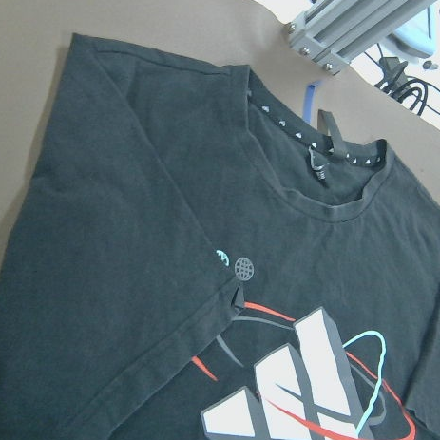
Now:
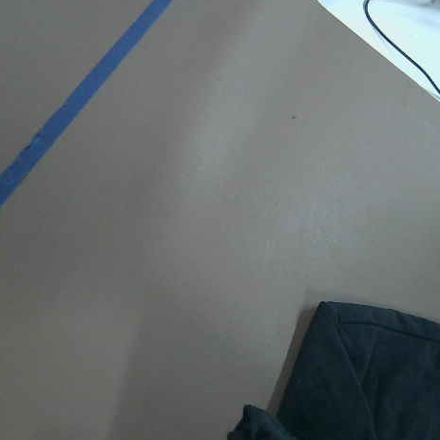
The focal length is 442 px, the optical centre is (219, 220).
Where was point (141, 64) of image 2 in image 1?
out of view
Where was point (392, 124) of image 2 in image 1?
out of view
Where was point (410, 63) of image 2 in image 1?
out of view
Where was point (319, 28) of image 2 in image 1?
out of view
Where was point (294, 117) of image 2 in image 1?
out of view
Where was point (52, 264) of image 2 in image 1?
out of view
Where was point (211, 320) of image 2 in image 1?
out of view
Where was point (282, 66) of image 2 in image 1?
out of view
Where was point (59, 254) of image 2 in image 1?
out of view
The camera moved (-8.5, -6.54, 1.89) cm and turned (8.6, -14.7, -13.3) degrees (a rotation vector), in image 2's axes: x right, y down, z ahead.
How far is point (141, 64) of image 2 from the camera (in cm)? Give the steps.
In image 1: out of view, so can't triangulate
Depth by eye ≈ 27.8 cm
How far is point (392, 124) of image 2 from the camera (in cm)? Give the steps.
In image 1: out of view, so can't triangulate
Depth by eye ≈ 35.6 cm
